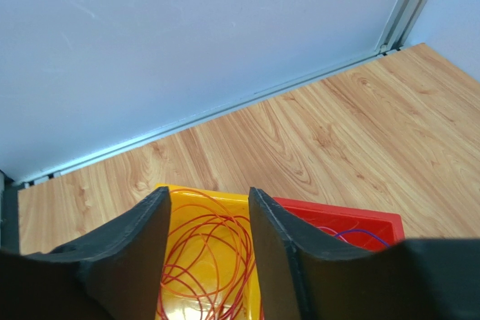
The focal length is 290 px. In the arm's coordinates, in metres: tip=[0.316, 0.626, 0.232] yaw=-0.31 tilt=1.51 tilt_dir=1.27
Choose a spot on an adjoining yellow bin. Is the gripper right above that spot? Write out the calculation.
Adjoining yellow bin: at (179, 306)
Going straight down, the gripper lands at: (222, 288)
Offset right in the picture: about -0.047 m
Offset up in the picture: about -0.017 m
Picture right, in the arm's axes = (cos(yaw), sin(yaw)) = (cos(-0.31), sin(-0.31)) = (0.952, -0.305)
Picture up, in the arm's axes = (-sin(yaw), cos(yaw)) = (0.305, 0.952)
Move = offset right * picture right + offset up * picture up = -0.047 * (0.952, -0.305) + (-0.017) * (0.305, 0.952) = (-0.050, -0.002) m
Goal = tip + move = (0.316, 0.626) + (-0.050, -0.002) = (0.266, 0.624) m
Distance to move = sqrt((-0.050)^2 + (-0.002)^2) = 0.050 m
Lined up (within 0.02 m)? 0.050 >= 0.02, so no
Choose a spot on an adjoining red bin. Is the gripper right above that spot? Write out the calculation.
Adjoining red bin: at (342, 218)
Going straight down, the gripper lands at: (222, 288)
Offset right in the picture: about 0.118 m
Offset up in the picture: about 0.045 m
Picture right, in the arm's axes = (cos(yaw), sin(yaw)) = (cos(-0.31), sin(-0.31)) = (0.952, -0.305)
Picture up, in the arm's axes = (-sin(yaw), cos(yaw)) = (0.305, 0.952)
Move = offset right * picture right + offset up * picture up = 0.118 * (0.952, -0.305) + 0.045 * (0.305, 0.952) = (0.126, 0.007) m
Goal = tip + move = (0.316, 0.626) + (0.126, 0.007) = (0.442, 0.633) m
Distance to move = sqrt(0.126^2 + 0.007^2) = 0.126 m
Lined up (within 0.02 m)? 0.126 >= 0.02, so no
